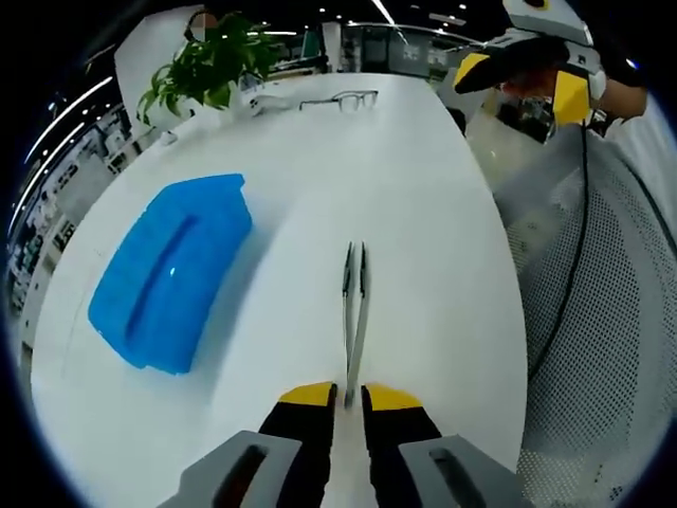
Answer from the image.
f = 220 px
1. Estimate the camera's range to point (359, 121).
~35.2 cm
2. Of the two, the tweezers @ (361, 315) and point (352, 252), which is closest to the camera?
the tweezers @ (361, 315)
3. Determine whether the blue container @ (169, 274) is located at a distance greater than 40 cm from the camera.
no
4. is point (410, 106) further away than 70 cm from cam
no
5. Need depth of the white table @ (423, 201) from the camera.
~21.4 cm
